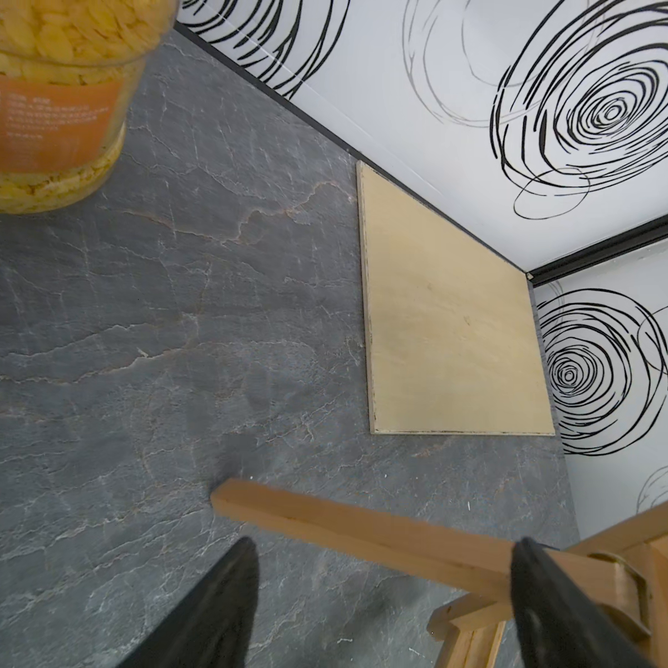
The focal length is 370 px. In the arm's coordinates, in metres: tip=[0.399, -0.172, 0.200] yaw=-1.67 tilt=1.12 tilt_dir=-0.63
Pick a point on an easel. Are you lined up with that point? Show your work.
Easel: pixel (622, 564)
Going straight down, the gripper lands at: (149, 530)
Gap right in the picture ≈ 0.106 m
Gap up in the picture ≈ -0.010 m
Picture right, in the arm's axes = (cos(yaw), sin(yaw)) = (cos(-1.67), sin(-1.67)) = (-0.099, -0.995)
Picture up, in the arm's axes = (-sin(yaw), cos(yaw)) = (0.995, -0.099)
Move = gap right × picture right + gap up × picture up = 0.106 × (-0.099, -0.995) + (-0.010) × (0.995, -0.099) = (-0.020, -0.104) m
Goal = tip + move = (0.399, -0.172) + (-0.020, -0.104) = (0.379, -0.276) m
Length of the move = √((-0.020)² + (-0.104)²) = 0.106 m
Lined up (within 0.02 m)? 0.106 ≥ 0.02, so no
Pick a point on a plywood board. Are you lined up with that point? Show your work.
Plywood board: pixel (452, 344)
Going straight down, the gripper lands at: (149, 530)
Gap right in the picture ≈ 0.310 m
Gap up in the picture ≈ 0.201 m
Picture right, in the arm's axes = (cos(yaw), sin(yaw)) = (cos(-1.67), sin(-1.67)) = (-0.099, -0.995)
Picture up, in the arm's axes = (-sin(yaw), cos(yaw)) = (0.995, -0.099)
Move = gap right × picture right + gap up × picture up = 0.310 × (-0.099, -0.995) + 0.201 × (0.995, -0.099) = (0.169, -0.328) m
Goal = tip + move = (0.399, -0.172) + (0.169, -0.328) = (0.568, -0.500) m
Length of the move = √(0.169² + (-0.328)²) = 0.369 m
Lined up (within 0.02 m)? 0.369 ≥ 0.02, so no
